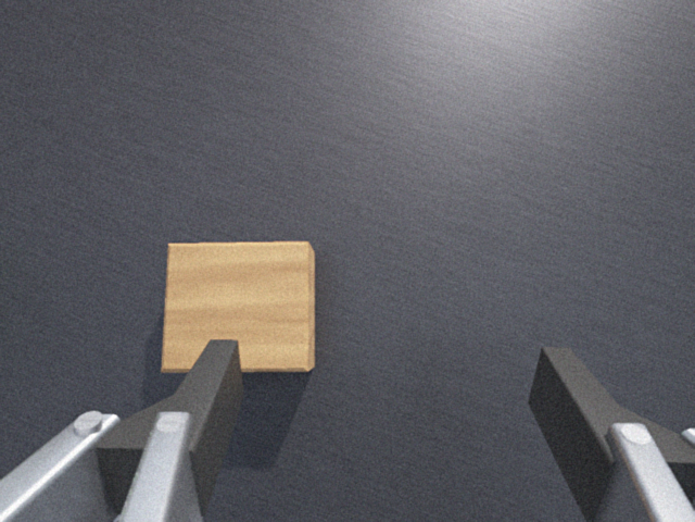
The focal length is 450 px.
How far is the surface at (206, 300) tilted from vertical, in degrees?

90 deg

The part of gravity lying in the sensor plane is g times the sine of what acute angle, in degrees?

9 deg

